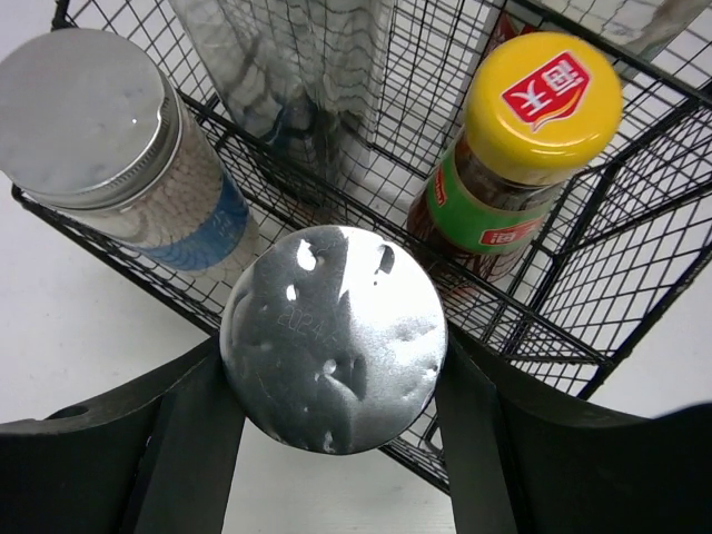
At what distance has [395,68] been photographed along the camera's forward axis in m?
0.341

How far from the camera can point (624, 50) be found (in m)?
0.129

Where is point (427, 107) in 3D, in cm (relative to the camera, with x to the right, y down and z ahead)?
(5.2, -12.3, 33.0)

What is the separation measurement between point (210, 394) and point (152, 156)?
7.5 centimetres

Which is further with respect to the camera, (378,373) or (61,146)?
(61,146)

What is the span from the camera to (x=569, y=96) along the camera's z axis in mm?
92

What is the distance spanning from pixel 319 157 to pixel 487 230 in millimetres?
106

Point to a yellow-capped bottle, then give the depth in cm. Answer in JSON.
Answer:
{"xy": [542, 106], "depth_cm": 9.2}

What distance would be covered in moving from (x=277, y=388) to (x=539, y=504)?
0.062 m

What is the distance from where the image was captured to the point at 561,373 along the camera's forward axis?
28.6 cm

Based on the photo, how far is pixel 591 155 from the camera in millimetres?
94

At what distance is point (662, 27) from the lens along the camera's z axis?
132 mm

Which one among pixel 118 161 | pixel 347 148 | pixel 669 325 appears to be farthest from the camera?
pixel 669 325

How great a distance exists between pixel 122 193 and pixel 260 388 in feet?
0.252

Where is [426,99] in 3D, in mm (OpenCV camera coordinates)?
(52, -129, 332)

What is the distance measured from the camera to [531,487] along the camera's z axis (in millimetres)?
64

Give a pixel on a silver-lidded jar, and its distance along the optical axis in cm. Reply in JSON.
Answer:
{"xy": [334, 334], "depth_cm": 10.7}

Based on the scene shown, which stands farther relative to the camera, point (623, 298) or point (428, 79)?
point (428, 79)

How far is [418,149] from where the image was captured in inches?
12.81
